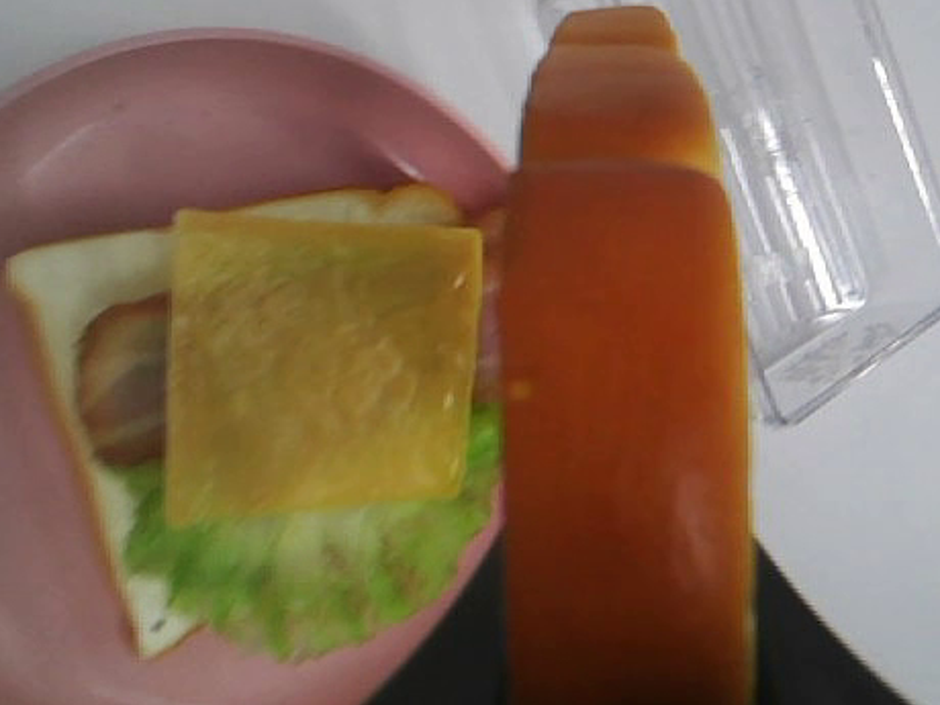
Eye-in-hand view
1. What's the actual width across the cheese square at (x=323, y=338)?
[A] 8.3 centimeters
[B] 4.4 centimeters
[A]
